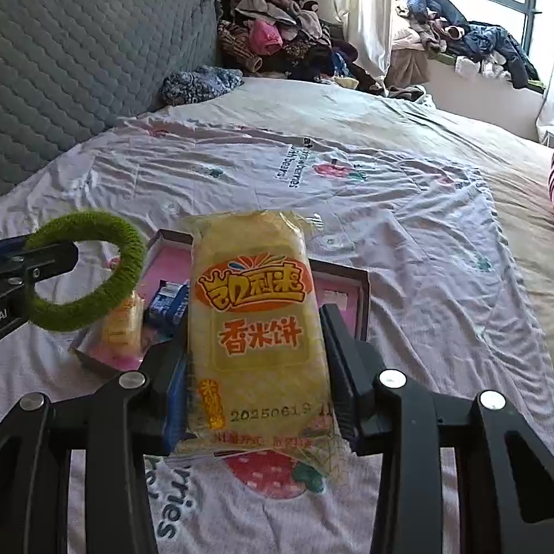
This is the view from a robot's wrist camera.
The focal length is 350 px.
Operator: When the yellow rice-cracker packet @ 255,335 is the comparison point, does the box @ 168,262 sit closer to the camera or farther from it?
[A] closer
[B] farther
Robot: B
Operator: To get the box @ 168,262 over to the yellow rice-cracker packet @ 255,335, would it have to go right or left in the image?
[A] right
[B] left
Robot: A
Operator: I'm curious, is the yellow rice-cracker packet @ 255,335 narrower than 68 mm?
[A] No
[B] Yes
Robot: B
